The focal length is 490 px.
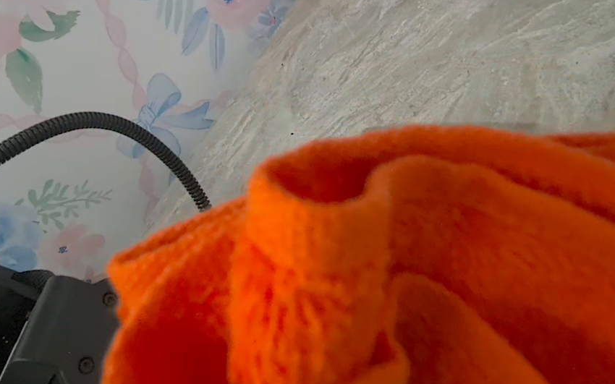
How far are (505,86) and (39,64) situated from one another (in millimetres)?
630

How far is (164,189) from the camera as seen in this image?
847 mm

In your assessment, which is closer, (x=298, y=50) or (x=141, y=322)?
(x=141, y=322)

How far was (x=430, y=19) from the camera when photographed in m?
0.581

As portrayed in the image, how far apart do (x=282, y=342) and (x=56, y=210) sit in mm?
778

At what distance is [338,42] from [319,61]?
37 mm

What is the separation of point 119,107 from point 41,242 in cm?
22.5

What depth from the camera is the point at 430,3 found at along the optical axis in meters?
0.597

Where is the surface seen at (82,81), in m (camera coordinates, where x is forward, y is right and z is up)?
(0.729, -0.347, 0.161)

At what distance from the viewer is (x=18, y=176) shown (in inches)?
27.64

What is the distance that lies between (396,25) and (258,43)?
0.356 metres

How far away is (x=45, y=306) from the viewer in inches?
8.10

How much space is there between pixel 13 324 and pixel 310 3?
70.8 cm

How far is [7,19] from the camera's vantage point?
0.651 metres

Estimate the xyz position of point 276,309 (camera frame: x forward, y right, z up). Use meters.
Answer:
(0.068, -0.004, -0.015)

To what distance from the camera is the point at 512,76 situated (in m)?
0.460

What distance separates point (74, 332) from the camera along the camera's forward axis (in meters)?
0.207

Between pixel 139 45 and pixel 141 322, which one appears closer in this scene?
pixel 141 322

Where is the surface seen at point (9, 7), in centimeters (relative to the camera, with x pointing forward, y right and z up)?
(64.9, -41.8, 24.2)

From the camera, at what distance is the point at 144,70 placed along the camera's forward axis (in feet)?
2.573
